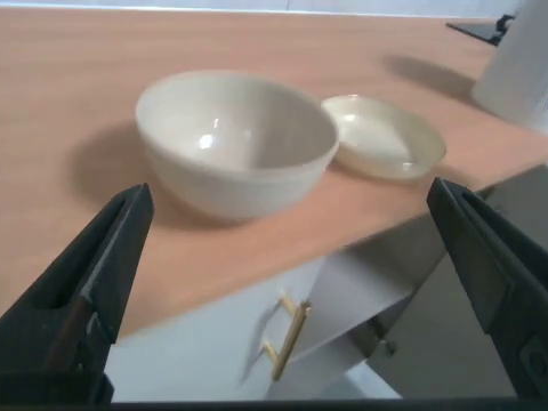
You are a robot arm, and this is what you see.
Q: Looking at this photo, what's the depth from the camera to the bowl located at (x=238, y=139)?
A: That's 32.9 centimetres.
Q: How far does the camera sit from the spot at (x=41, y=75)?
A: Close to 39.1 centimetres.
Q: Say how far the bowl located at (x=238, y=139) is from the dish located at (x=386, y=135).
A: Around 20.5 centimetres, point to point.
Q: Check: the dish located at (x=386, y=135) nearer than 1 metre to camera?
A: yes
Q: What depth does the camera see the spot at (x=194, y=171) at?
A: Roughly 22.5 centimetres.
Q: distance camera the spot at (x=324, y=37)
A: About 71.8 centimetres.
